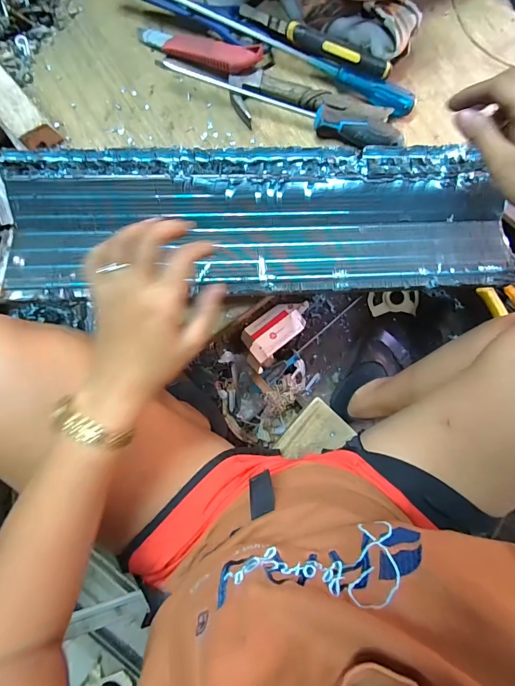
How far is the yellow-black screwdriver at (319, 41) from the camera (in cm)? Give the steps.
Opposite edges: (238, 9), (388, 76)
Physical span across the line of sight ≈ 19.7 cm
Span in the image = √((388 - 238)² + (76 - 9)²) = 164 px
Focal length ≈ 360 px
Distance = focal length × physical span / span in the image = 360 × 19.7 / 164 = 43.2 cm
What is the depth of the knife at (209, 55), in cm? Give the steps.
Opposite edges: (139, 39), (261, 62)
Physical span across the line of sight ≈ 15.1 cm
Span in the image = √((261 - 139)² + (62 - 39)²) = 124 px
Distance = focal length × physical span / span in the image = 360 × 15.1 / 124 = 43.8 cm
